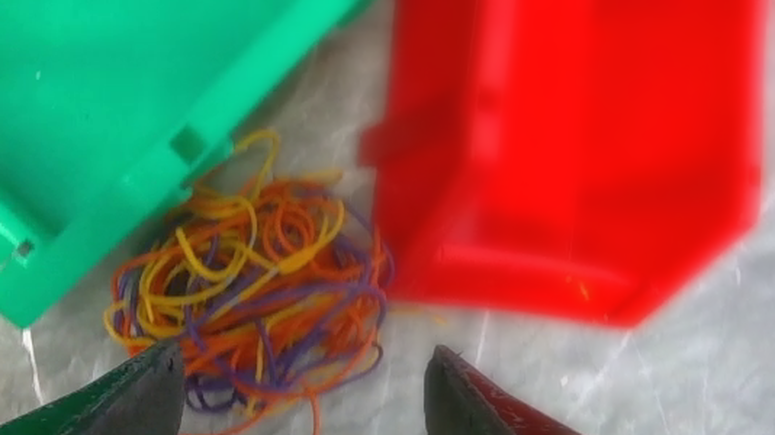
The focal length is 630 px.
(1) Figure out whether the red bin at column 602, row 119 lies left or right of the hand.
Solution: That's right.
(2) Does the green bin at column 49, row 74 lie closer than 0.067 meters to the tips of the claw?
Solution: Nope.
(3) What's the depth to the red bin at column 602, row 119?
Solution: Around 0.271 meters.
